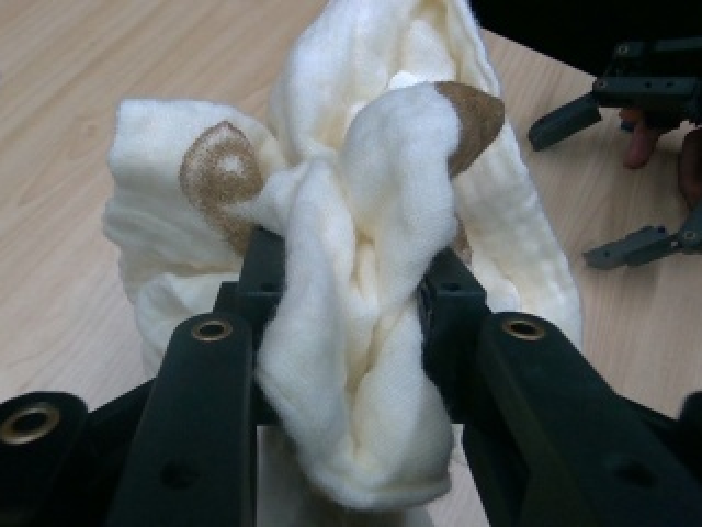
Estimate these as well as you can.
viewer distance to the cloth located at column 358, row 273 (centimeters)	9.2
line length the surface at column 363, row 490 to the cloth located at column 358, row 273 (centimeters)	3.8
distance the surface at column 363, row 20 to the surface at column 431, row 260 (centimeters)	6.5
